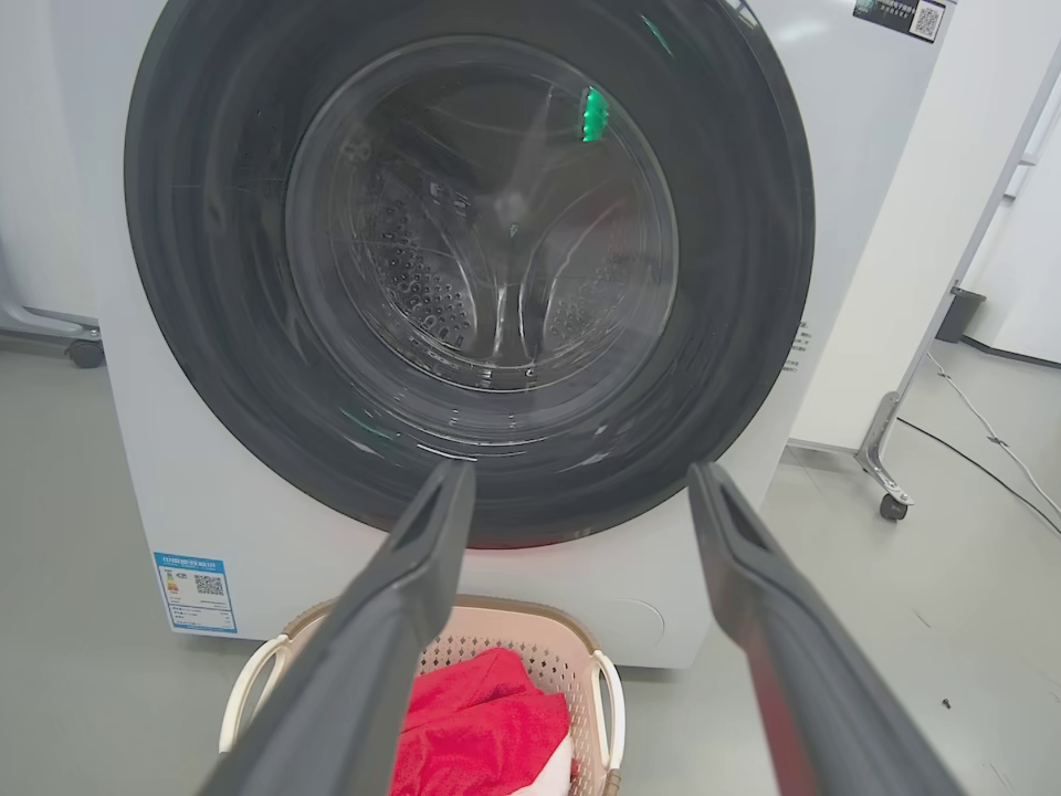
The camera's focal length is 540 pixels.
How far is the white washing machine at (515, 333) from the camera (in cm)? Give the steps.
Physical span ≈ 54.1 cm
Endpoints: (104, 333), (826, 333)
Span in pixels = 826 − 104 = 722 px
Distance from the camera = focal length × physical span ÷ span in pixels = 540 × 54.1 ÷ 722 = 40.5 cm
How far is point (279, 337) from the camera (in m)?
0.390
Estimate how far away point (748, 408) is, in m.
0.412
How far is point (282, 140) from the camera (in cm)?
34.2
